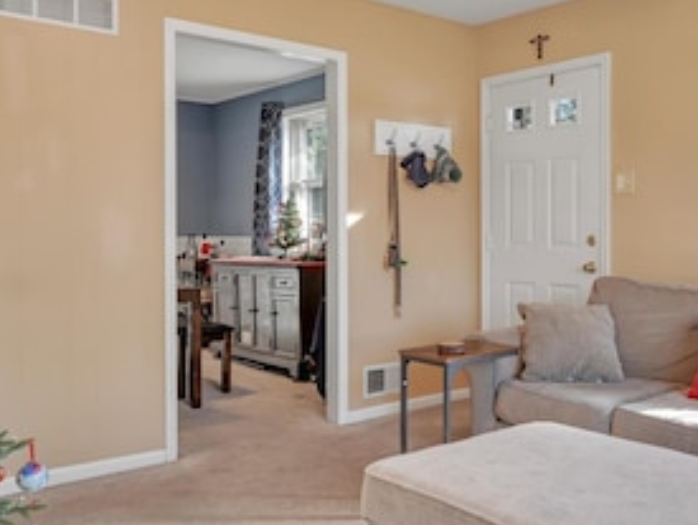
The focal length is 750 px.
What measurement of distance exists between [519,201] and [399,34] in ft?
4.27

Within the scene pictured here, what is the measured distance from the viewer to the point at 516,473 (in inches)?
80.1

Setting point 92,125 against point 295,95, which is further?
point 295,95

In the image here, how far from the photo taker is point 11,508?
232cm

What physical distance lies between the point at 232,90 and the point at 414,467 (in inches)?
233

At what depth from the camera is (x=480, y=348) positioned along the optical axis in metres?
3.58

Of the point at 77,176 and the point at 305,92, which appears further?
the point at 305,92

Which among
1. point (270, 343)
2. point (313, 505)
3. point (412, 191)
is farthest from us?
point (270, 343)

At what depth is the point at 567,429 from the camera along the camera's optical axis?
242cm

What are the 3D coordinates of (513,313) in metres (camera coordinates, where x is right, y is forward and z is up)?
(1.11, 4.89, -0.33)

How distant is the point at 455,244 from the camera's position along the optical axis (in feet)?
16.3

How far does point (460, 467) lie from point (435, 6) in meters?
3.34

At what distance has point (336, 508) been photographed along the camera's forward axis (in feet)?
10.4

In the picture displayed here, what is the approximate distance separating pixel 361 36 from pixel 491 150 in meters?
1.15

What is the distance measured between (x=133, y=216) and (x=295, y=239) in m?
3.22

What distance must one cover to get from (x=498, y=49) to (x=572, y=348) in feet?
7.76

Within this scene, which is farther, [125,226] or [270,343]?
[270,343]

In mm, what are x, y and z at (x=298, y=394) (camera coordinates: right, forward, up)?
(-322, 5387, -915)

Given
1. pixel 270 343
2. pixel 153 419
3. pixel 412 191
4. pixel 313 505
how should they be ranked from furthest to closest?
pixel 270 343, pixel 412 191, pixel 153 419, pixel 313 505

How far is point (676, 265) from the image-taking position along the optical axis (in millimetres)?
3874

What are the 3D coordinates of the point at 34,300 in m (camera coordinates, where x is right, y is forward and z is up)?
(-1.36, 3.53, -0.16)

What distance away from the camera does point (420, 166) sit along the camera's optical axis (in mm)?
4663

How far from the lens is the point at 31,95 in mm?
3500
